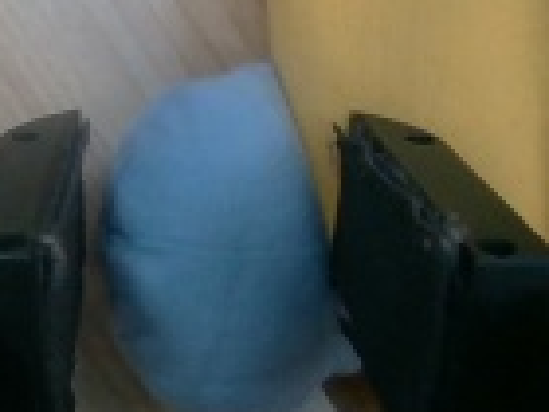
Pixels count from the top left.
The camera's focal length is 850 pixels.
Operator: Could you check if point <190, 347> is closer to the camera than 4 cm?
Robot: No.
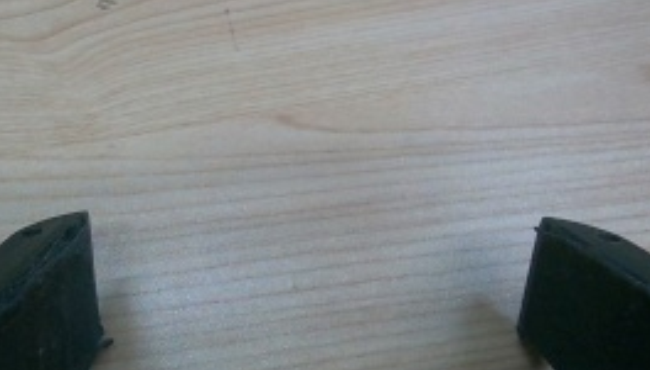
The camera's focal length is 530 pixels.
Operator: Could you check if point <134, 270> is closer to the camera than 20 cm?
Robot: Yes.
